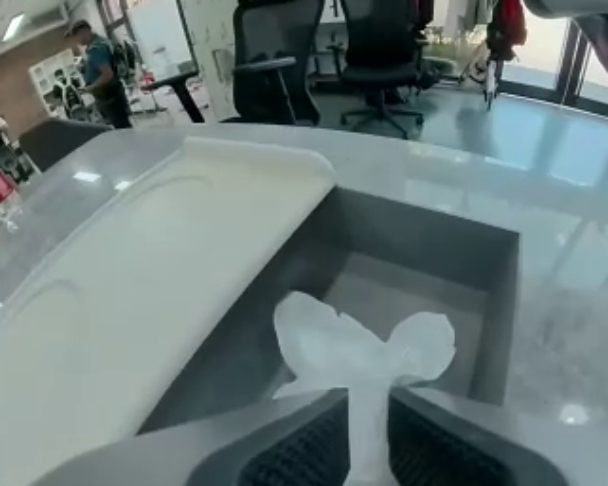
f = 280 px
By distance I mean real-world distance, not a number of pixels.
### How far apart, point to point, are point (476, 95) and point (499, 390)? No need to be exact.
330 centimetres.

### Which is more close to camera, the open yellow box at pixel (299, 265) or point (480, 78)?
No open yellow box in view.

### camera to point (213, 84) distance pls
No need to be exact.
356 centimetres.

